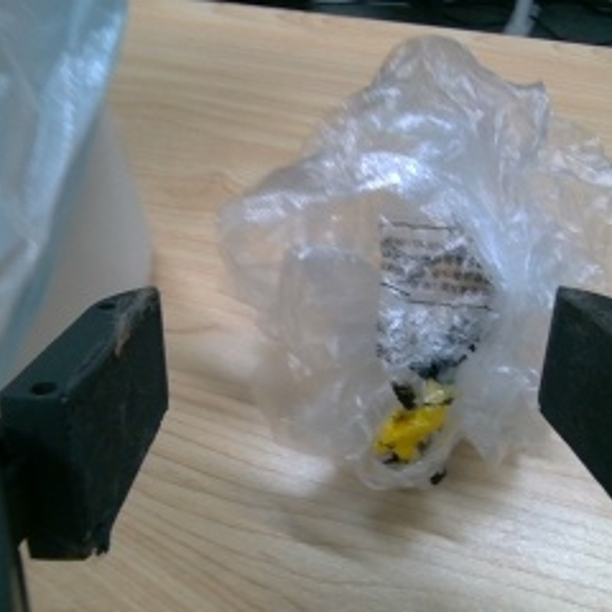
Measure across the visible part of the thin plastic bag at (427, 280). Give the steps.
True size ≈ 12.0 cm
Edge pixels: (274, 422), (587, 133)
Size in the image = √((587 − 274)² + (422 − 133)²) = 426 px
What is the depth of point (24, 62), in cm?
10.2
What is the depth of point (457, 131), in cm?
13.8
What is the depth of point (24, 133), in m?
0.100
